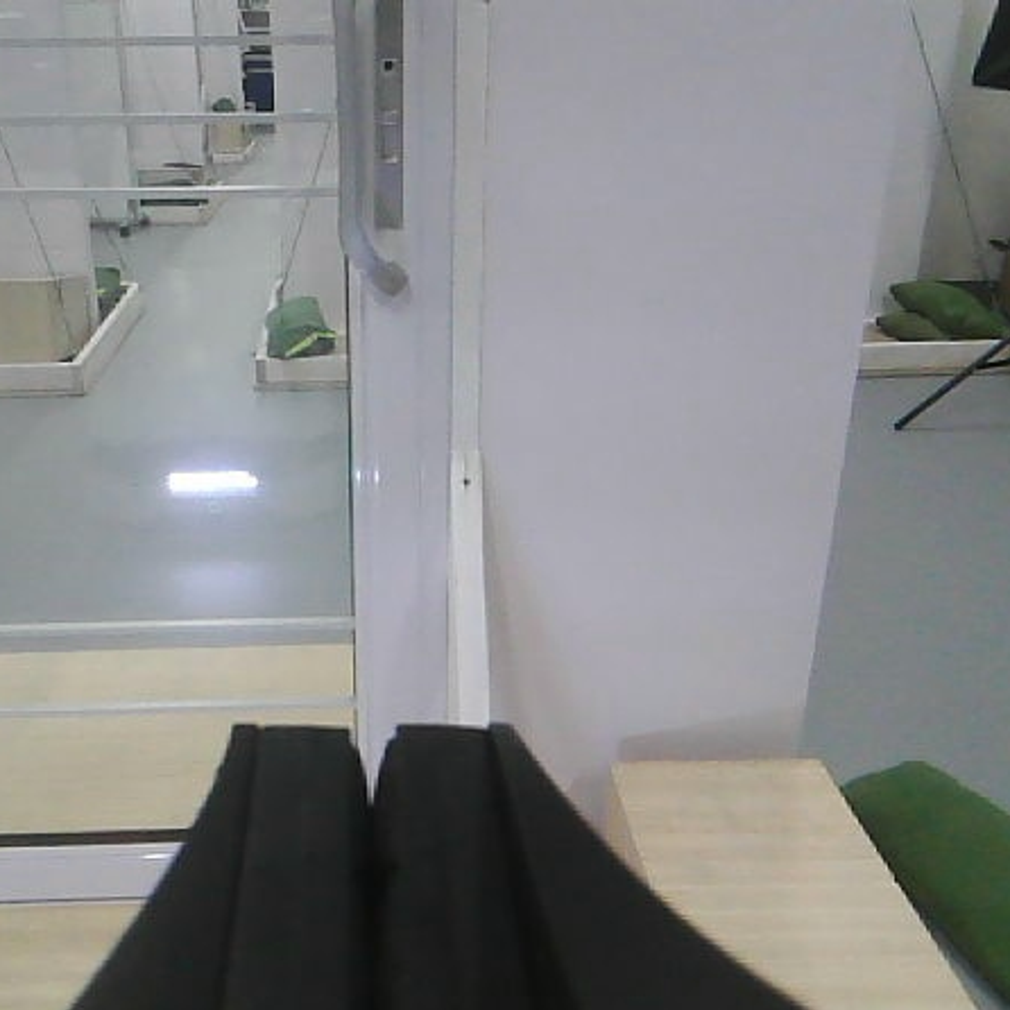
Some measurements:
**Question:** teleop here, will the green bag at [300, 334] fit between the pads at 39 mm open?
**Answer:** No

